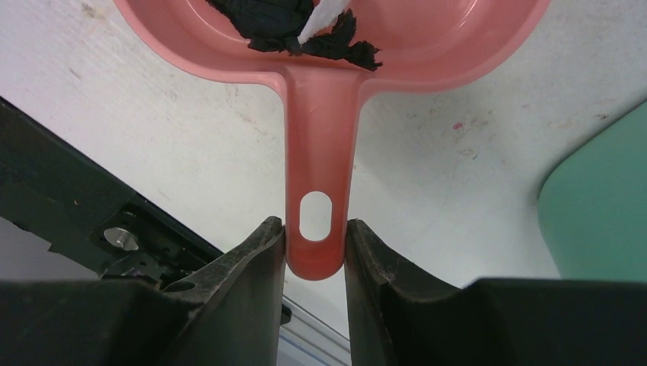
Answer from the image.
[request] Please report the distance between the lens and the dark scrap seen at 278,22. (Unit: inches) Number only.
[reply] 4.6
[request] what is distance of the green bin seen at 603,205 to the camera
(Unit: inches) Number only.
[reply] 6.3
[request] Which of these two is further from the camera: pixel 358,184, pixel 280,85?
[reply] pixel 358,184
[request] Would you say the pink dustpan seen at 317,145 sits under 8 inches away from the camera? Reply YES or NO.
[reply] YES.
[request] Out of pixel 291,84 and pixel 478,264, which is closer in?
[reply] pixel 291,84
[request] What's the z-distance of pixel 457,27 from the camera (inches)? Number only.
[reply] 5.2
